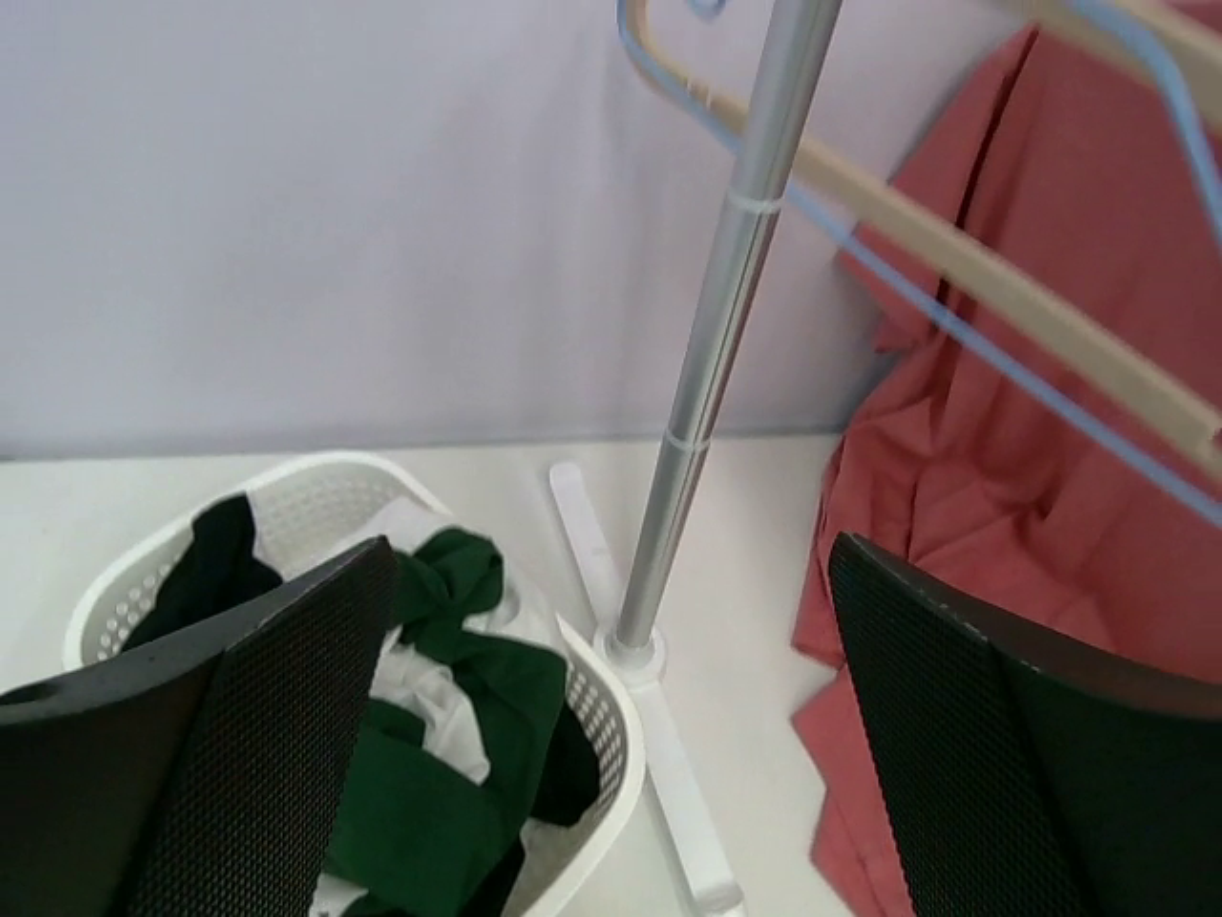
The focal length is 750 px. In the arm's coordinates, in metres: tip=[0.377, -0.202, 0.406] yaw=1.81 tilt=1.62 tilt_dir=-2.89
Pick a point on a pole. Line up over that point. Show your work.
Pole: at (799, 29)
Spot straight below the gripper: (572, 896)
Gap right in the picture ~ 0.054 m
Gap up in the picture ~ 0.155 m
Picture right, in the arm's axes = (cos(yaw), sin(yaw)) = (cos(1.81), sin(1.81)) = (-0.237, 0.972)
Picture up, in the arm's axes = (-sin(yaw), cos(yaw)) = (-0.972, -0.237)
Move = gap right * picture right + gap up * picture up = 0.054 * (-0.237, 0.972) + 0.155 * (-0.972, -0.237) = (-0.163, 0.016) m
New position = tip + move = (0.377, -0.202) + (-0.163, 0.016) = (0.214, -0.186) m
Length of the move = sqrt((-0.163)**2 + 0.016**2) = 0.164 m
Lined up to begin with (within 0.02 m)? 0.164 >= 0.02, so no
